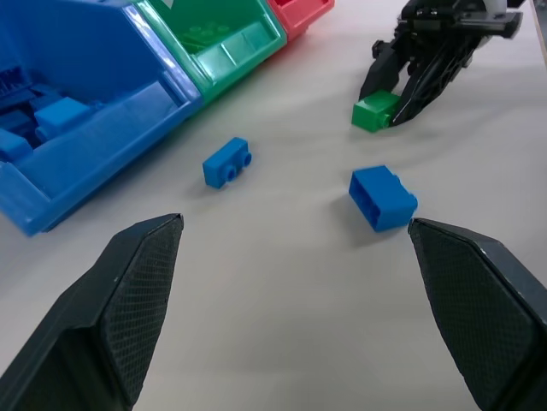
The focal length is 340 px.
- From this view, does the green block at (373, 111) appear wider than 0.01m?
[A] Yes
[B] No
- [A]
- I'm curious, is the blue block at (386, 205) narrower than 0.014m?
[A] Yes
[B] No
- [B]
- what sideways direction should the green block at (373, 111) move in to be centred in the image horizontally?
[A] left
[B] right
- [A]
- quick one: in the image, would the green block at (373, 111) go down or up to get to the blue block at (386, 205)?
[A] up
[B] down
- [B]
